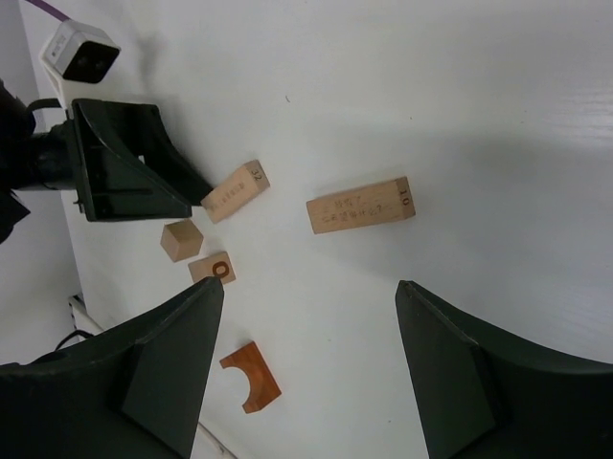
To separate the pale block located at [386, 201] from the small reddish-brown block located at [182, 238] by inserting the gripper between them, on which side of the pale block located at [386, 201] does it enter in the image, left or right?
[A] right
[B] left

B

Putting the small reddish-brown block located at [182, 238] into the spot the pale block located at [386, 201] currently occupies means moving it which way in the image, left or right?
[A] right
[B] left

A

